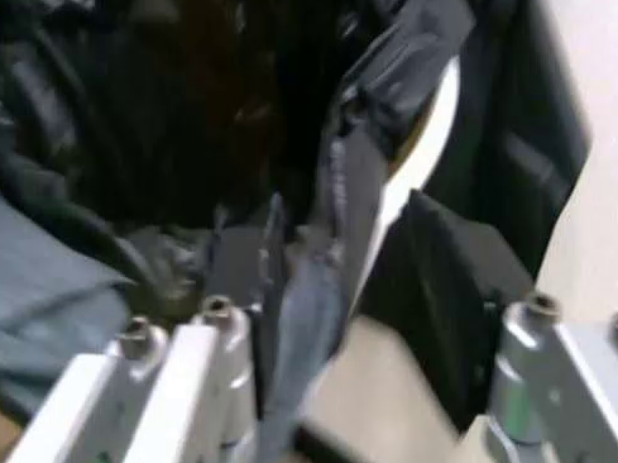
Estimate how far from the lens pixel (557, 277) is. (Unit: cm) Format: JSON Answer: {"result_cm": 43.4}
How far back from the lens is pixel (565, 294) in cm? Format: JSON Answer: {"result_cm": 43.3}
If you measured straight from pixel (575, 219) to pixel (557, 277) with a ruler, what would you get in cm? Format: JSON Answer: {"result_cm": 4.9}
